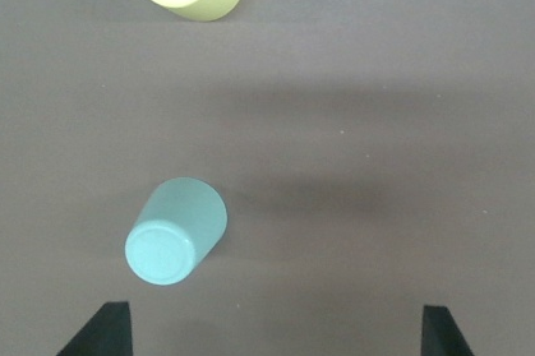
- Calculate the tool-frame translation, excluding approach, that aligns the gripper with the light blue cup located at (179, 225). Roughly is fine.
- Left 9 centimeters / down 4 centimeters
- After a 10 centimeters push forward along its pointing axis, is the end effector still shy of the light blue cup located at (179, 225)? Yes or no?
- Yes
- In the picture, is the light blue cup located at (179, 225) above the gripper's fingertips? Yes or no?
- Yes
